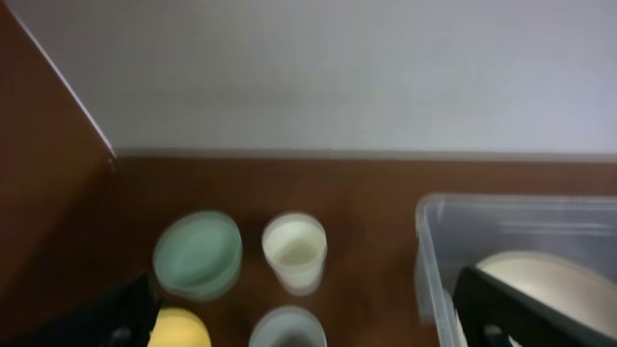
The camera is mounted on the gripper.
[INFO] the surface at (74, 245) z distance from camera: 50.5 cm
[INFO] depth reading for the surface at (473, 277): 8.6 cm
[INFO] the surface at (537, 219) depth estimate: 34.5 cm
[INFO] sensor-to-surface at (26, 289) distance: 45.7 cm
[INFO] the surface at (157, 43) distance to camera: 48.7 cm
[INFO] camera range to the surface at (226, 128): 59.3 cm
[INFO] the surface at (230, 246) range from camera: 46.8 cm
